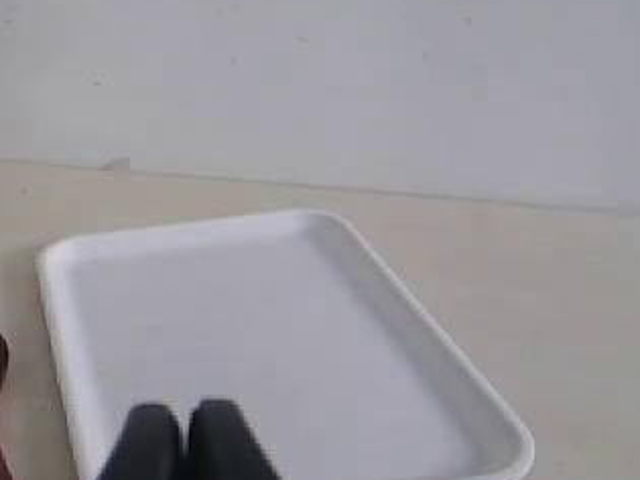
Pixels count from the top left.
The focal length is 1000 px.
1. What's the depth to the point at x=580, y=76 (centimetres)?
roughly 66.0 cm
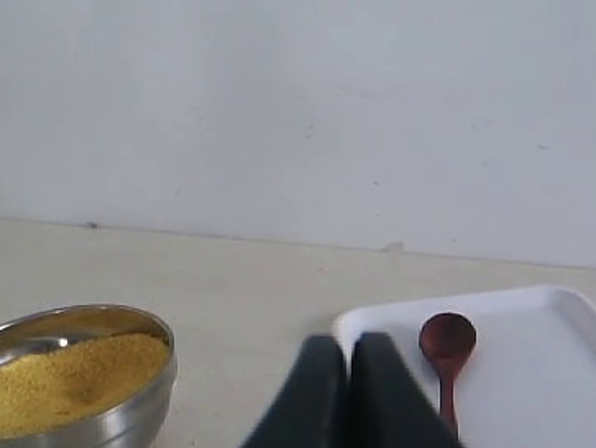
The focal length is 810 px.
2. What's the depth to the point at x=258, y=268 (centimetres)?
roughly 74.5 cm
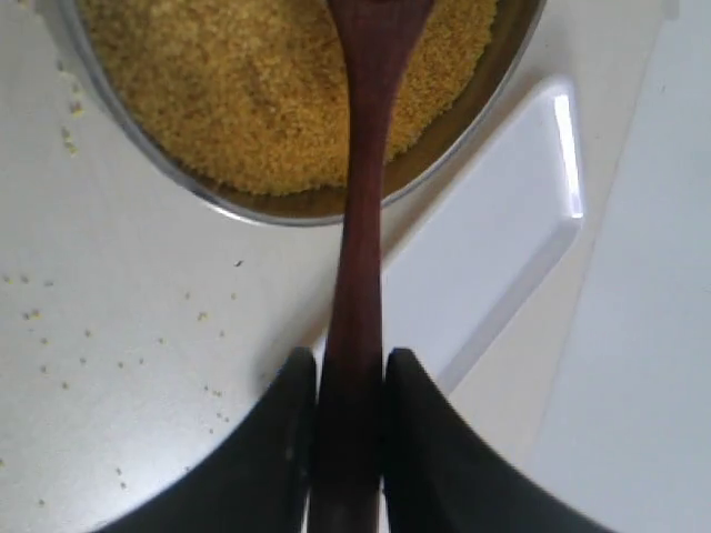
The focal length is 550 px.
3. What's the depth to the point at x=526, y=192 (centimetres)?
roughly 37.5 cm
